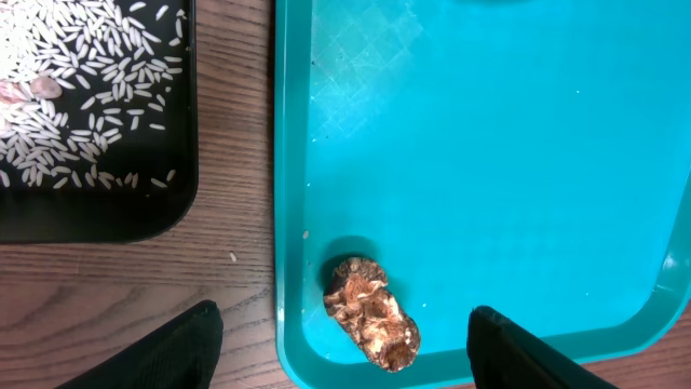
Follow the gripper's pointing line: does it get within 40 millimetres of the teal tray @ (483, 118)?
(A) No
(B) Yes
(A) No

